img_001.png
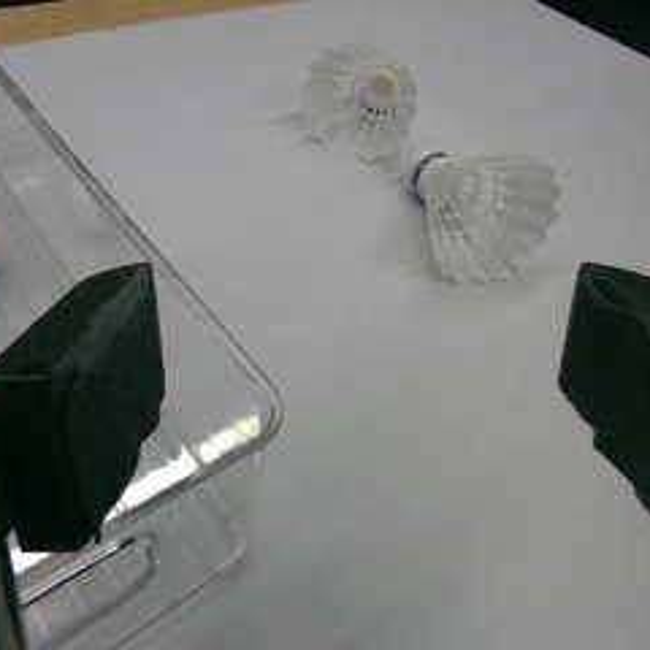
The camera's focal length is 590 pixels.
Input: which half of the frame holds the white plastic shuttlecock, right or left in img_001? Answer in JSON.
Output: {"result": "right"}
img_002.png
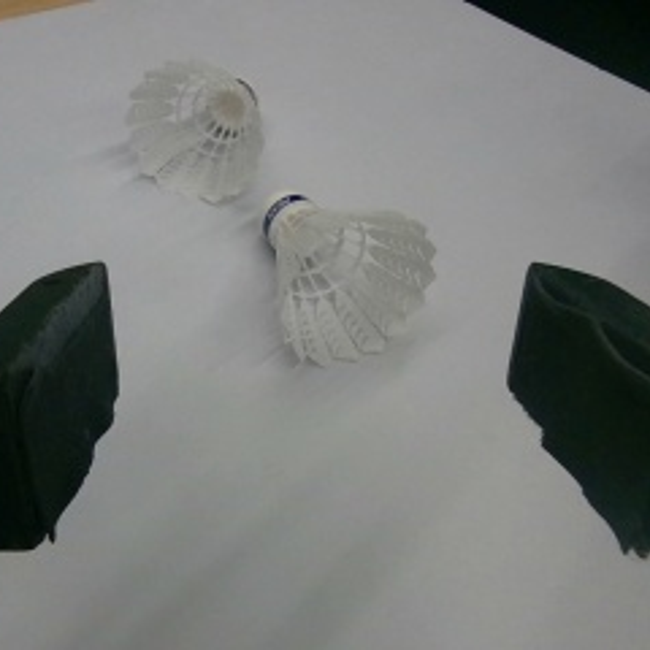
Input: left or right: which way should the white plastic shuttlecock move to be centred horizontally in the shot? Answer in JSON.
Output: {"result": "right"}
